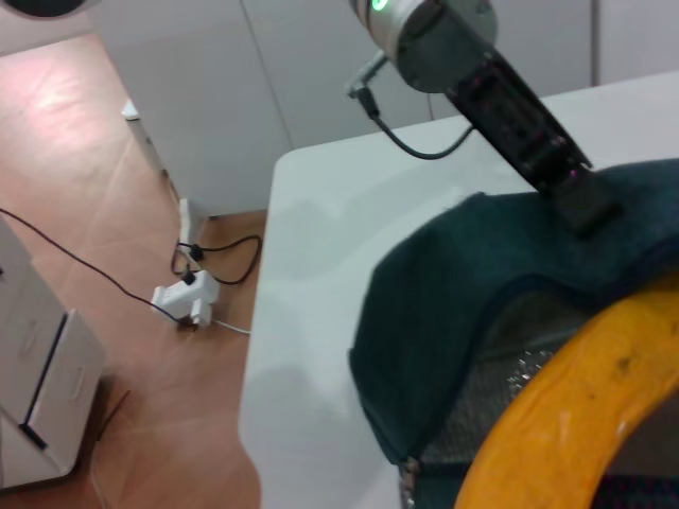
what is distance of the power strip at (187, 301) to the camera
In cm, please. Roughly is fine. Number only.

161

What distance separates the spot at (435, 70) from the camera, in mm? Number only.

367

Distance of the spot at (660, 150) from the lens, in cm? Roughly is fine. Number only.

63

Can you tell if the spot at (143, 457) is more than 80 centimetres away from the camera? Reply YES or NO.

YES

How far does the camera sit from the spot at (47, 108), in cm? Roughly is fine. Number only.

284

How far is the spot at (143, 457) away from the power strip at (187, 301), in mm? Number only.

398

